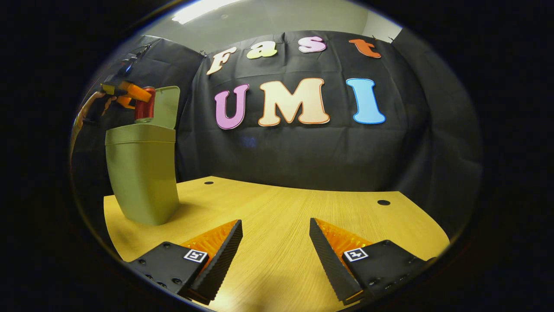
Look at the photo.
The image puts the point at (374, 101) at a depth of 45 cm.
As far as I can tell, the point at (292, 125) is 62 cm from the camera.
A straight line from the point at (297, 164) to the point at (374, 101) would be 52 cm long.
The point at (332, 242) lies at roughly 9 cm from the camera.
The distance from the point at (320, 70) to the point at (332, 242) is 80 cm.
